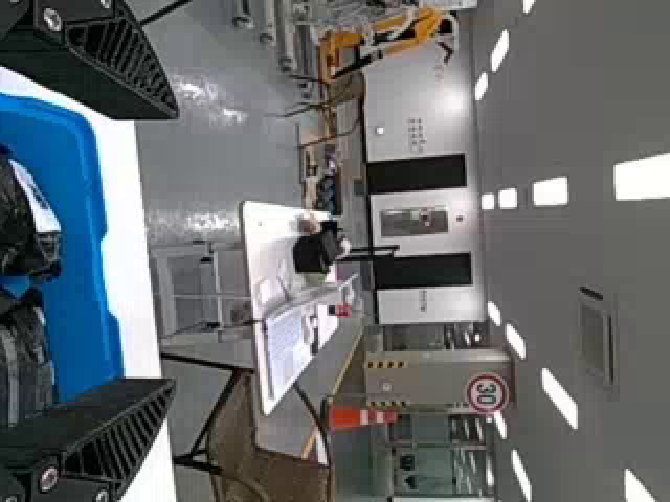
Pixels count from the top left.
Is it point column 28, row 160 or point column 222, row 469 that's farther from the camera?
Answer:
point column 222, row 469
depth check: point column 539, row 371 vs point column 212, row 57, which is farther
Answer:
point column 539, row 371
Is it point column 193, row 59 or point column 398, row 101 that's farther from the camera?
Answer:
point column 398, row 101
